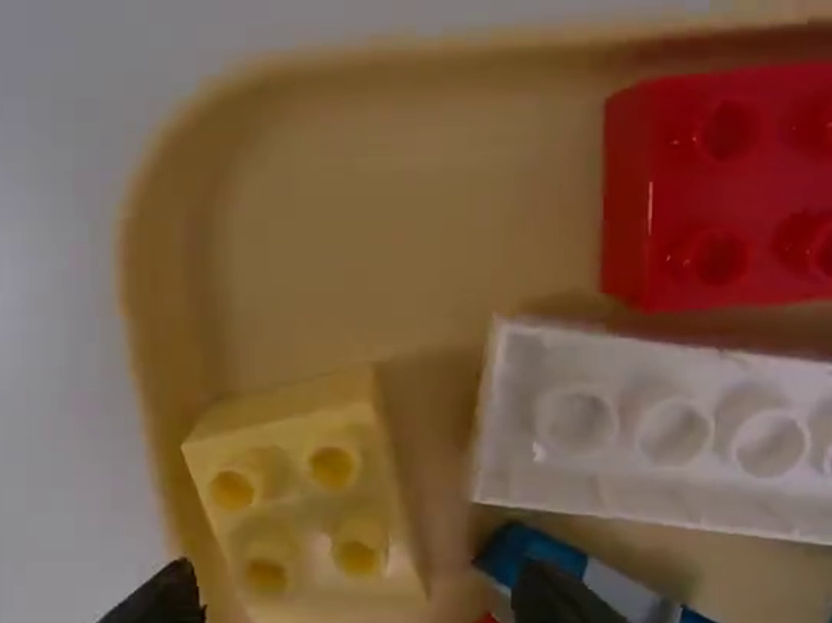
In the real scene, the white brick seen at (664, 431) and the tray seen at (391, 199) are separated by 6.1cm, point to point.
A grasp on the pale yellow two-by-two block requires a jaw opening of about 3.3cm.
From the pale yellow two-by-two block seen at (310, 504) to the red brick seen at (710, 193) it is 7.7cm.
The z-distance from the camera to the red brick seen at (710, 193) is 8.4cm.
